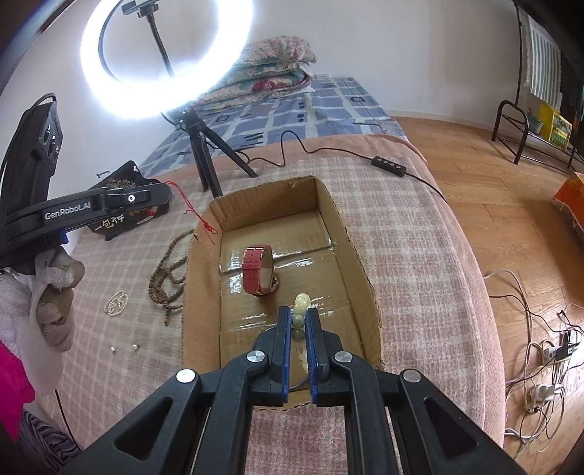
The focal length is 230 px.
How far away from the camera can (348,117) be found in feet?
1.982

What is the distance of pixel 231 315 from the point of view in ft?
0.834

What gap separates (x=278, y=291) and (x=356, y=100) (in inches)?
33.98

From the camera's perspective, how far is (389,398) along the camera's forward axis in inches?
2.37

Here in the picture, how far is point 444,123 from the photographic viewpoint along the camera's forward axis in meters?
1.188

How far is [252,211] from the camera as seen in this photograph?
1.059 ft

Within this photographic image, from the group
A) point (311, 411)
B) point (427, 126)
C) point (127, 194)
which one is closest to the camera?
point (127, 194)

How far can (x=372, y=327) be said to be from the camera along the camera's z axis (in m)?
0.176

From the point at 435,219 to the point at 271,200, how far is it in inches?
9.71

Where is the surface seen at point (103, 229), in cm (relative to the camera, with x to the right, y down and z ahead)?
(-46.5, -6.0, 40.1)

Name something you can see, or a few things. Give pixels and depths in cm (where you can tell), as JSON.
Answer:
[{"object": "pale bead bracelet", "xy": [301, 302]}, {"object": "wooden floor", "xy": [511, 205]}, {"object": "red-strapped watch", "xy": [256, 270], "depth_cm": 22.4}]

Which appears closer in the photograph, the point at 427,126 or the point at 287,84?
the point at 287,84

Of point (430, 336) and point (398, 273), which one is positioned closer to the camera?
point (430, 336)

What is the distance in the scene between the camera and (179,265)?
32.5 cm

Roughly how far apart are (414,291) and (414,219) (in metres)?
0.117

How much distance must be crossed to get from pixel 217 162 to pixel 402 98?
1454mm

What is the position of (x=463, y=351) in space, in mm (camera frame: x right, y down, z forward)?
(185, 106, 176)

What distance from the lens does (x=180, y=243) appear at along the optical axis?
1.162 feet
